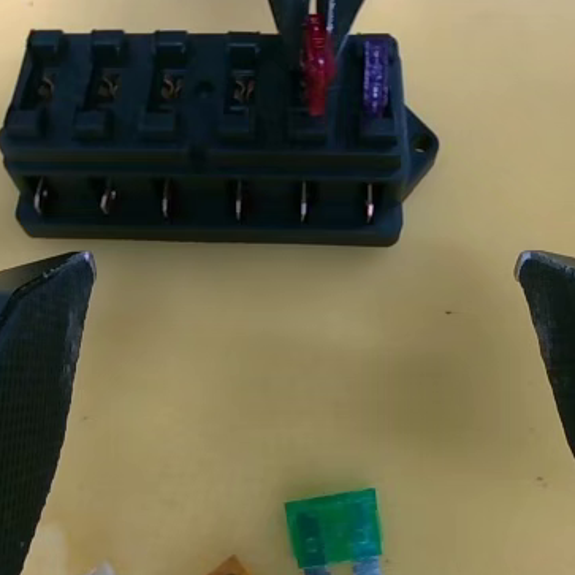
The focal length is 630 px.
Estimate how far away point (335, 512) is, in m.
0.112
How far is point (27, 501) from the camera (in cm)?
7.4
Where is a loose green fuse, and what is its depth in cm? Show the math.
Location: (333, 531)
Opposite edges: (293, 555), (382, 540)
Size in pixels = sqrt((382 - 293)^2 + (555 - 540)^2) = 90 px
Actual size: about 1.6 cm
Distance = focal length * actual size / size in pixels = 630 * 1.6 / 90 = 11.2 cm
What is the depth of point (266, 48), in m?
0.139
